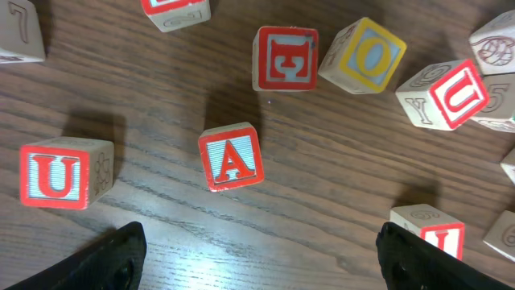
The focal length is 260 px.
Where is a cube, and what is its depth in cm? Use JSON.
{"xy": [229, 142], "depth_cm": 13.1}
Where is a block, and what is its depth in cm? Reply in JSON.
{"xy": [67, 163], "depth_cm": 12.3}
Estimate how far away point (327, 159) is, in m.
0.172
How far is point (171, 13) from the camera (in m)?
0.123
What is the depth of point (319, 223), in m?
0.179
